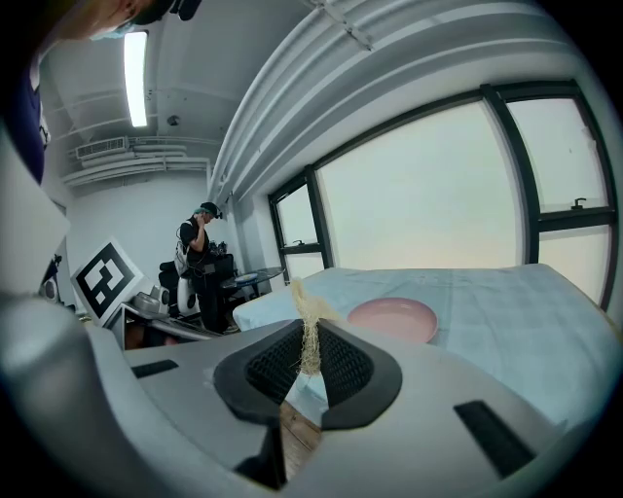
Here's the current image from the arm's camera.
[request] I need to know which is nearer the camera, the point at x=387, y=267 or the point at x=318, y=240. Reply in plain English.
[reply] the point at x=387, y=267
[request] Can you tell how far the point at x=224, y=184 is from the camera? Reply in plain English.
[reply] Maybe 72.9 inches.
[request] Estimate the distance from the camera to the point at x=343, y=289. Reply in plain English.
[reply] The point at x=343, y=289 sits about 28.0 inches away.
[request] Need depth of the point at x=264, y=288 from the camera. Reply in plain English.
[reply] 90.1 inches.
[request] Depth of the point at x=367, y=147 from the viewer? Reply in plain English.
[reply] 42.0 inches, roughly.
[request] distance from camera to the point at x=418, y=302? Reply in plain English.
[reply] That's 15.1 inches.
